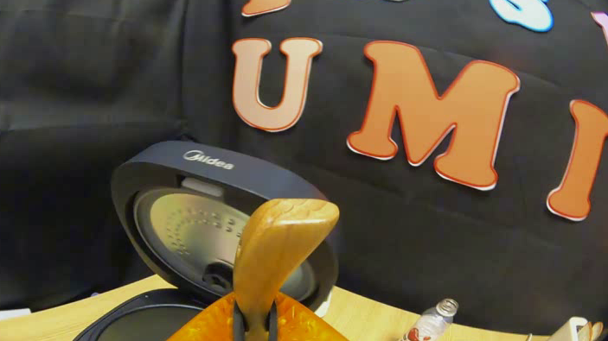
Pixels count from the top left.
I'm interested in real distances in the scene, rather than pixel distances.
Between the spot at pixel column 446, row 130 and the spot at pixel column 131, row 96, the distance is 879mm.
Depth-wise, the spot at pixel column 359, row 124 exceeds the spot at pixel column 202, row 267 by 347mm.
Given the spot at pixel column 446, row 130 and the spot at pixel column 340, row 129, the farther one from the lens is the spot at pixel column 340, row 129.
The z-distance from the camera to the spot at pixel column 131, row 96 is 718mm.
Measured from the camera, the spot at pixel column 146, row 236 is 240mm away.
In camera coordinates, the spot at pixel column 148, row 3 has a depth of 624mm.
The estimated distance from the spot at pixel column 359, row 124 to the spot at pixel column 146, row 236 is 500mm.
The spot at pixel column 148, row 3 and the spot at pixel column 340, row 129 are 748mm apart.
